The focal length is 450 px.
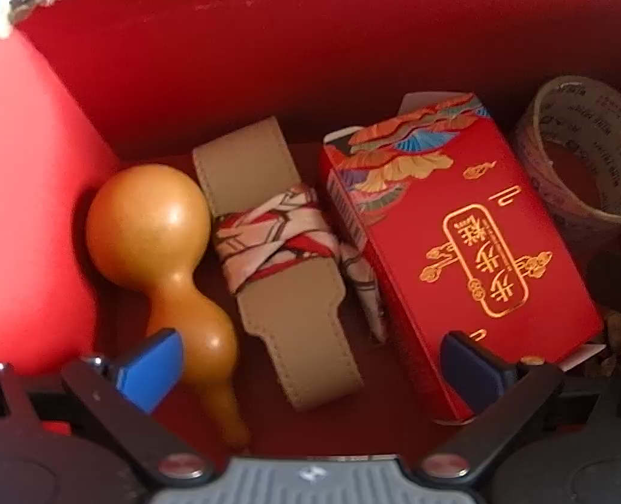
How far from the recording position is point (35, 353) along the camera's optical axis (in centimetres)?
13.4

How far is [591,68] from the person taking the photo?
0.179m

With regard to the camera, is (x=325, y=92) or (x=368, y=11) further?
(x=325, y=92)

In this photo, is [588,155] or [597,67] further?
[588,155]

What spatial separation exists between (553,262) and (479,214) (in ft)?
0.128

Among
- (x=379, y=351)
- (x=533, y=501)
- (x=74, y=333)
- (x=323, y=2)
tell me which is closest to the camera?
(x=533, y=501)

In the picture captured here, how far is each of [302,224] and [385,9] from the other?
0.092 m

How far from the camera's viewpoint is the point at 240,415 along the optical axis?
18.5cm

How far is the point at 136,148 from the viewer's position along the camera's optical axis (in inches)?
8.62

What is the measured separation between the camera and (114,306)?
20.2cm

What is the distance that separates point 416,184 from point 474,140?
3.7cm

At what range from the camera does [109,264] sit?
172 millimetres

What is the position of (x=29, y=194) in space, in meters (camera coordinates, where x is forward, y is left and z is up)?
(0.138, 0.101, 0.019)

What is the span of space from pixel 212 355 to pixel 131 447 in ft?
0.342

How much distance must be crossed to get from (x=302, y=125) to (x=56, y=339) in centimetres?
14.9

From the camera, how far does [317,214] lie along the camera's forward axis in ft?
0.624

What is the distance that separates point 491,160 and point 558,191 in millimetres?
34

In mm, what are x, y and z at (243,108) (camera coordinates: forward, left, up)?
(199, 31, 66)

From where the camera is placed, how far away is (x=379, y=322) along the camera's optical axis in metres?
0.183

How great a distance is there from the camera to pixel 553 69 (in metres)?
0.183

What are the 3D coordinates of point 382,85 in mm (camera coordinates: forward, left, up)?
(192, -33, 75)

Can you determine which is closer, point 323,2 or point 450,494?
point 450,494

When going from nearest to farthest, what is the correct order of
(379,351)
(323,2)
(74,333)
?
(323,2) → (74,333) → (379,351)
